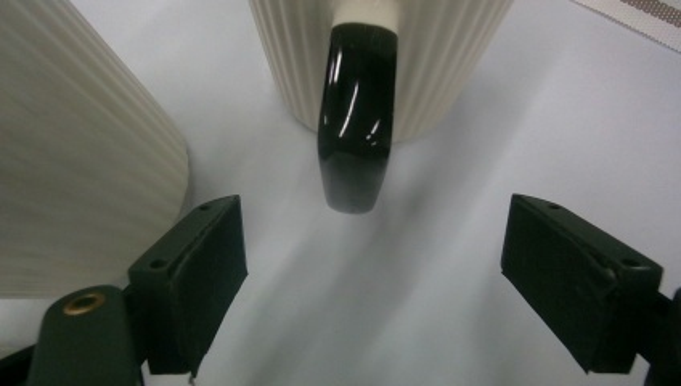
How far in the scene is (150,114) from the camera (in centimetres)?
11.3

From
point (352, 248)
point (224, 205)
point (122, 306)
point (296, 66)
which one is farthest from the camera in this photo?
point (352, 248)

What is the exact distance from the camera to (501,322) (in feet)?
0.422

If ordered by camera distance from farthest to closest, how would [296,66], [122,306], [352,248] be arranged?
[352,248] → [296,66] → [122,306]

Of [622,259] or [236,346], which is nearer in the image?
[622,259]

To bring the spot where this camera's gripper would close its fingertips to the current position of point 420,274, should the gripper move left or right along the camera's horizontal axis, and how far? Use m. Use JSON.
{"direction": "right", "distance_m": 0.021}

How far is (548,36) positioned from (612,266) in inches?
5.97

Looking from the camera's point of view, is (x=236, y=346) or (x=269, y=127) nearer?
(x=236, y=346)

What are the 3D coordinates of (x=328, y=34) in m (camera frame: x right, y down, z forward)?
(-0.003, -0.040, 0.089)

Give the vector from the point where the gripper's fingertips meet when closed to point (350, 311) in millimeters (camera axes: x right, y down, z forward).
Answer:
(-6, 38, 17)

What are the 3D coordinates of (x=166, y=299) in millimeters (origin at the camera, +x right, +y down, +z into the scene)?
(-31, 19, 62)

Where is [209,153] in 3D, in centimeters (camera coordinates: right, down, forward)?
(-5.6, -1.7, 14.9)

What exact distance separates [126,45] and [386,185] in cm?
14.2

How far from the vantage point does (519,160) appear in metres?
0.149

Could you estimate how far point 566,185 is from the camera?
0.478 ft

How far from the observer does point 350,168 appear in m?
0.071

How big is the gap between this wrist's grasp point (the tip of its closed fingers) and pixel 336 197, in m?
0.027

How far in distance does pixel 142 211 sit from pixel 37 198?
0.120 feet

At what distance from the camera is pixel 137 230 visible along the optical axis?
114 mm

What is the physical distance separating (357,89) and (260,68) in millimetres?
111

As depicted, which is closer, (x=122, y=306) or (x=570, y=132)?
(x=122, y=306)

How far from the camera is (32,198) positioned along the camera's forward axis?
0.075 meters

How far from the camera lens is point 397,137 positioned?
14.1 cm

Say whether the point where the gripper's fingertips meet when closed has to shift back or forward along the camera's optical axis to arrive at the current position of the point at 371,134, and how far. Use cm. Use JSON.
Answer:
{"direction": "back", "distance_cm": 4.5}

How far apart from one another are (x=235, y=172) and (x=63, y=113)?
7.4cm

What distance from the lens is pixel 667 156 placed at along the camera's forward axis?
15.0cm

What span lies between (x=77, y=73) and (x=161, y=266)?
50 millimetres
